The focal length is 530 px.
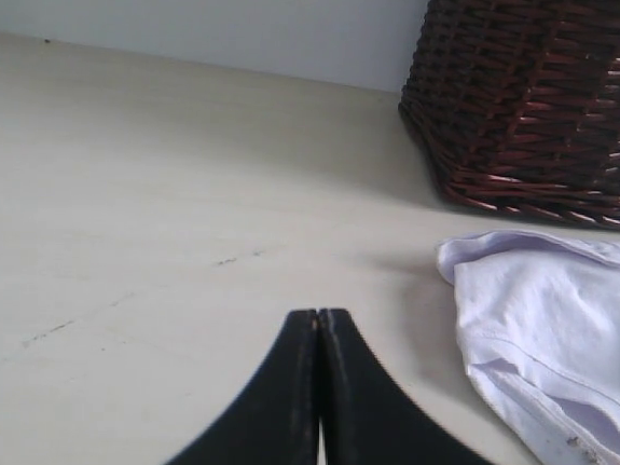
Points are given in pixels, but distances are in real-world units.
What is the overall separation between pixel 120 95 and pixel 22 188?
0.18 m

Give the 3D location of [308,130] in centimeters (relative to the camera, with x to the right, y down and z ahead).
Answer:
(-0.1, -11.0, 56.4)

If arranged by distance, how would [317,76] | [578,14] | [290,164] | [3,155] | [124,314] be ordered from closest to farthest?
[124,314]
[578,14]
[3,155]
[290,164]
[317,76]

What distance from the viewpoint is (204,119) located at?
1.780 feet

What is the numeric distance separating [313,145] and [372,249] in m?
0.17

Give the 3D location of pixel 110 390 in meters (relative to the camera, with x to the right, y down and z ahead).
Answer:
(-0.106, 0.083, 0.289)

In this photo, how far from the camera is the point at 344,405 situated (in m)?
0.08

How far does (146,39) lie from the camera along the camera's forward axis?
63.2 centimetres

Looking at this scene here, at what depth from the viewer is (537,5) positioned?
0.38 metres

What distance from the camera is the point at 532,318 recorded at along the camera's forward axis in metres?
0.36

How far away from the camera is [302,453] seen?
0.219 ft

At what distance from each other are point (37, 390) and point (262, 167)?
10.56 inches

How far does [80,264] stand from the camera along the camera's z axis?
0.35 meters

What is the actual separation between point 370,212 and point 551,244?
0.478 ft

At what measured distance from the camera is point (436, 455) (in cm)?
6.6

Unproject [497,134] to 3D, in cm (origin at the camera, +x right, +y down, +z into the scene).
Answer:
(15.5, -8.1, 43.8)

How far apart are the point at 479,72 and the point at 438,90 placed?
80 millimetres

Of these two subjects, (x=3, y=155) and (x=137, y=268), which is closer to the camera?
(x=137, y=268)

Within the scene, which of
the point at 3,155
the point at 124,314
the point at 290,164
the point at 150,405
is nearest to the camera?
the point at 150,405

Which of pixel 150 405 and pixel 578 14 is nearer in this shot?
pixel 150 405

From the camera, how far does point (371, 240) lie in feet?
1.41

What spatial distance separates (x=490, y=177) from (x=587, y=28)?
135 mm

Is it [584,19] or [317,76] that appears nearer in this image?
[584,19]
